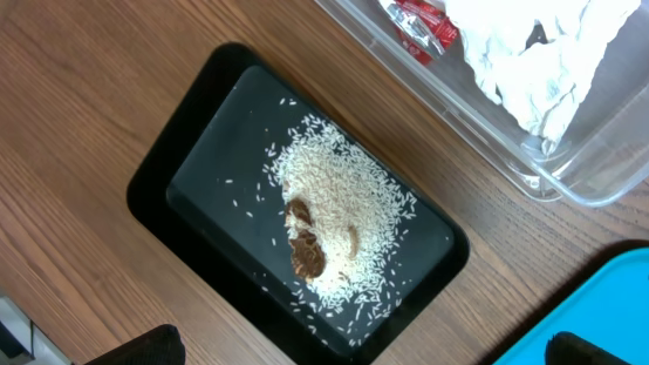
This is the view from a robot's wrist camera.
For the black tray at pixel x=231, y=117, what's the left/right correction for the gripper?
Estimate: 12.7cm left.
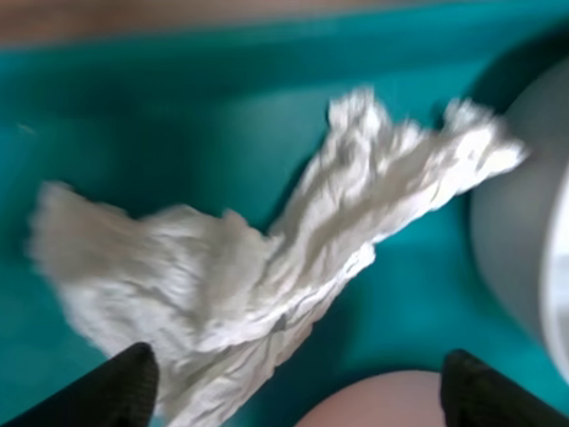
For the teal tray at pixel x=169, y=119, what's the left/right correction for the gripper?
Estimate: 3.6cm left.
